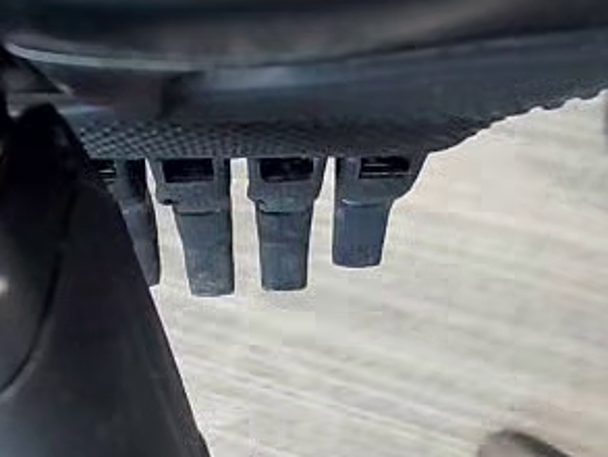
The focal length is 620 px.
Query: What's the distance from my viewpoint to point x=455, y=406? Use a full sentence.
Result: Seen from the camera, point x=455, y=406 lies at a depth of 0.635 meters.
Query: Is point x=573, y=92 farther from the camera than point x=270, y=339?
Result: Nope.
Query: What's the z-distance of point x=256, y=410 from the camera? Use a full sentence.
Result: The distance from the camera to point x=256, y=410 is 0.640 meters.
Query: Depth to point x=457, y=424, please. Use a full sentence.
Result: In camera coordinates, point x=457, y=424 has a depth of 0.633 meters.
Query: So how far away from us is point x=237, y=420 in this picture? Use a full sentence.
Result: The camera's distance to point x=237, y=420 comes out to 0.640 meters.
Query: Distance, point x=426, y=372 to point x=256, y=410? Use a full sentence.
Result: The estimated distance from point x=256, y=410 to point x=426, y=372 is 0.174 meters.
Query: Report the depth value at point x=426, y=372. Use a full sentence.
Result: Measured from the camera, point x=426, y=372 is 0.638 meters away.
